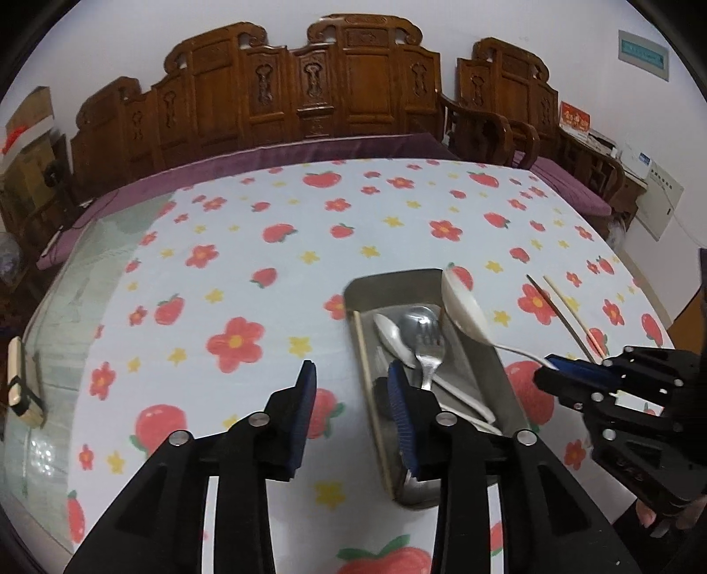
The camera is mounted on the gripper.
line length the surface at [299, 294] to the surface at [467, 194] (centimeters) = 40
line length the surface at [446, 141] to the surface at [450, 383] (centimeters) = 116
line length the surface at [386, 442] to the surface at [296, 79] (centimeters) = 132
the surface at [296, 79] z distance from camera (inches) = 35
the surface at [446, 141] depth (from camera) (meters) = 1.02
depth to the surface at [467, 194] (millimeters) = 492
